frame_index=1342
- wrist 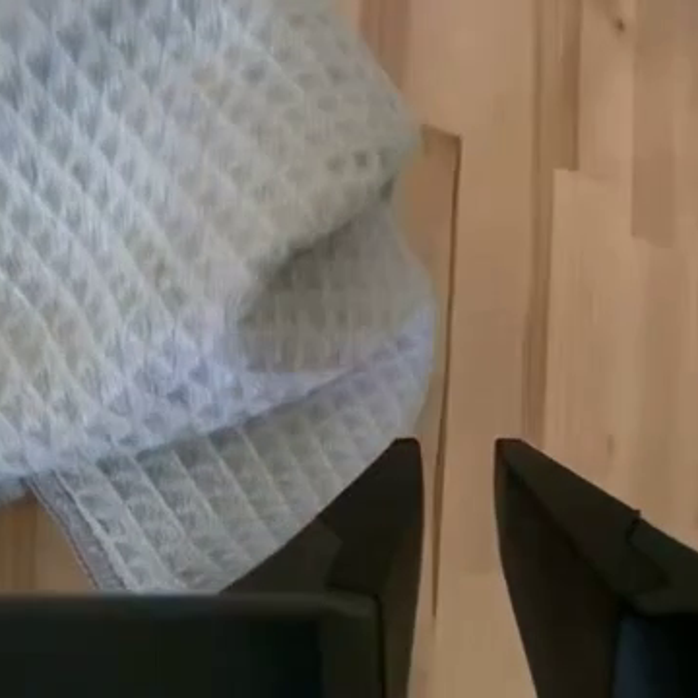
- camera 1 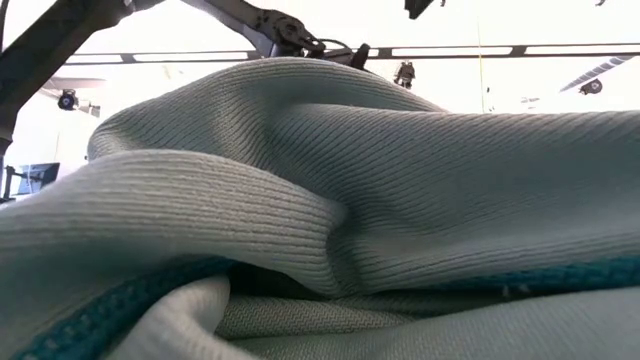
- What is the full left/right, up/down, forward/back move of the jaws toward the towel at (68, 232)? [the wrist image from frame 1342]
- 7.4 cm left, 3.7 cm up and 2.3 cm forward to get there.
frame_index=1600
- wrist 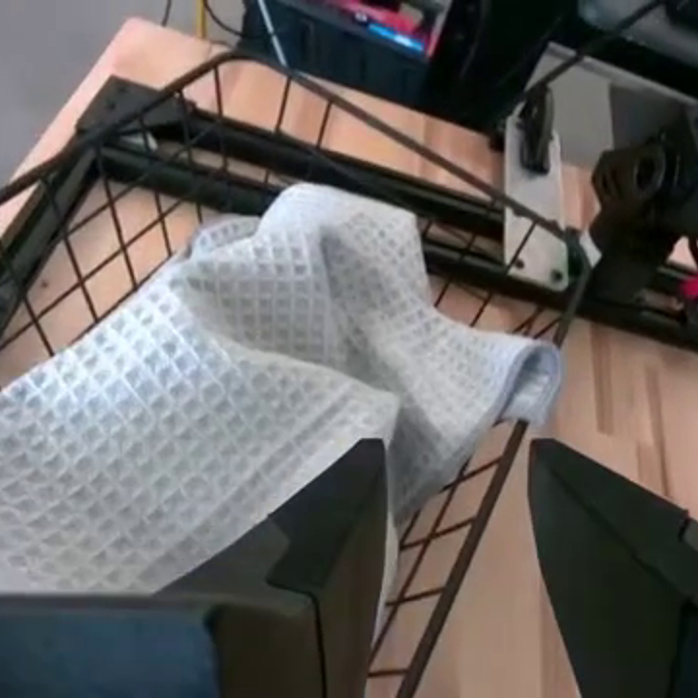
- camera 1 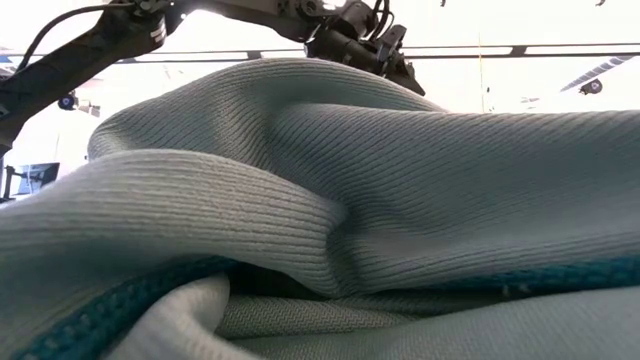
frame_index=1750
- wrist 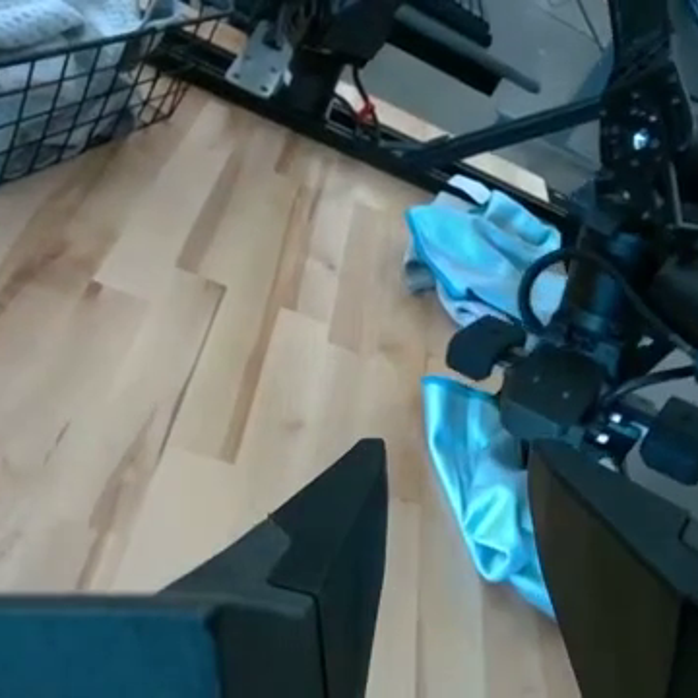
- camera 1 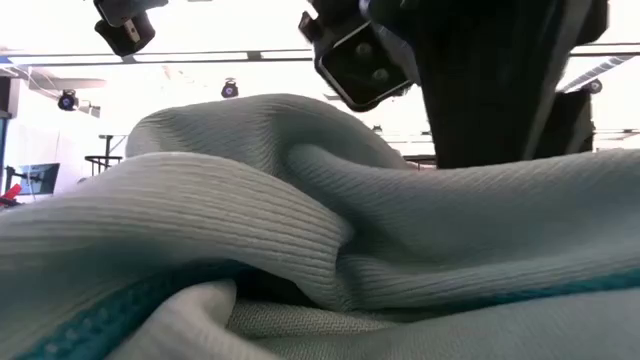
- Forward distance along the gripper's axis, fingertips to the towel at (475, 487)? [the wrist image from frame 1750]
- Around 27.6 cm forward.
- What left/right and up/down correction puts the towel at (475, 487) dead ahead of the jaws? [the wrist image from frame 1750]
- Shift 3.9 cm right and 17.6 cm down.
